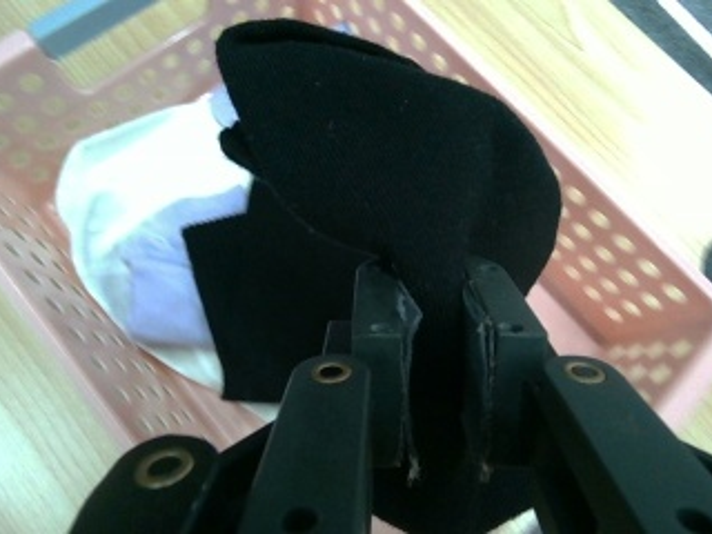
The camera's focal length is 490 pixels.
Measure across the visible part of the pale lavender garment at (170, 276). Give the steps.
Real size ≈ 7.9 cm
Edges: (155, 342), (189, 199)
Size in the image = √((189 - 155)² + (342 - 199)²) = 147 px
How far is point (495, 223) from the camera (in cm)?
12.8
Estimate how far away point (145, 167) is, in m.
0.27
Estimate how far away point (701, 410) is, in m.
0.27
